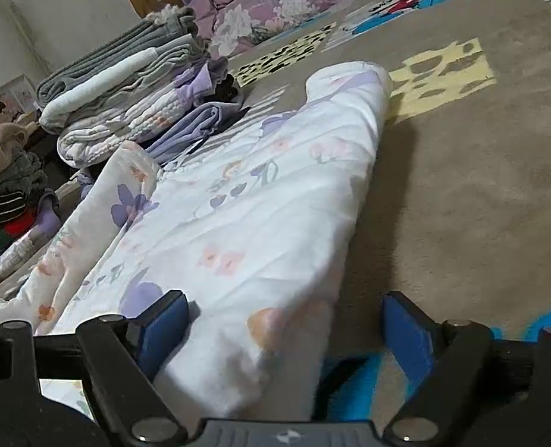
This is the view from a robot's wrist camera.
depth at pixel (297, 72): 584 mm
the beige cartoon-print blanket at (498, 164) distance from lens: 176 mm
sensor-to-pixel (446, 190) distance: 184 mm
pixel (303, 393) camera distance: 115 mm
camera distance difference pixel (510, 262) vs pixel (266, 356): 23 mm
pixel (517, 439) distance from lens: 50 mm
dist the beige cartoon-print blanket at (498, 164) to pixel (510, 262): 63 mm
camera-to-pixel (388, 65) distance: 386 mm
